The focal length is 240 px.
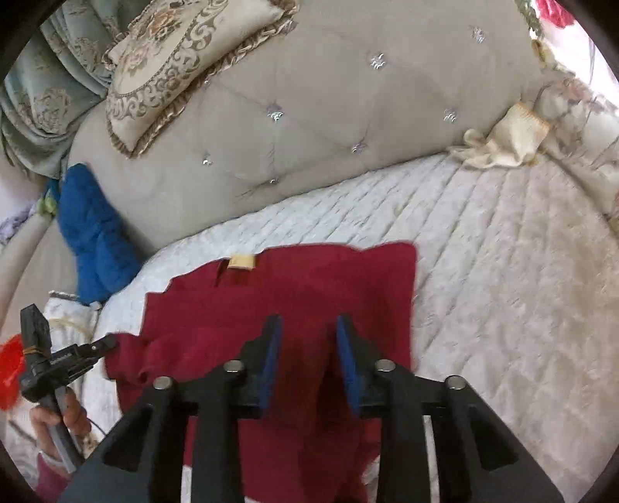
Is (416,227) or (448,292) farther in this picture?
(416,227)

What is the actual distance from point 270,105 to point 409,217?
0.244 metres

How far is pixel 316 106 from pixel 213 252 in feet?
0.968

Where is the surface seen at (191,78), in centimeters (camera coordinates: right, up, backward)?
(-19.8, 30.0, -27.3)

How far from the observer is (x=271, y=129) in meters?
0.310

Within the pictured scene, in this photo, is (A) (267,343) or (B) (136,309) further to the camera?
(B) (136,309)

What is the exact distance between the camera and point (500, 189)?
0.661 feet

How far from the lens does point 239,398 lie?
0.065m

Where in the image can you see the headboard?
(329,116)

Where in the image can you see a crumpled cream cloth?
(507, 143)

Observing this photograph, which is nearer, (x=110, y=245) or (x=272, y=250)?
(x=272, y=250)

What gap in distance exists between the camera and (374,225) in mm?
260

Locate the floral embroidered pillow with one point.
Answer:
[170,66]

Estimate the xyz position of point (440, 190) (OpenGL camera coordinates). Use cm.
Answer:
(15.5, 8.2, -24.5)

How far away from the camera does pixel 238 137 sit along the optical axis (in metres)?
0.330

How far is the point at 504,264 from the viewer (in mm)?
157

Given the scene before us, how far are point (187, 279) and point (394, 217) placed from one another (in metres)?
0.314

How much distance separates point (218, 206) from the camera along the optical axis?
1.462ft

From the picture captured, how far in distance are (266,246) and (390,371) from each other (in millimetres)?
279

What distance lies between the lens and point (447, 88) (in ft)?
0.718
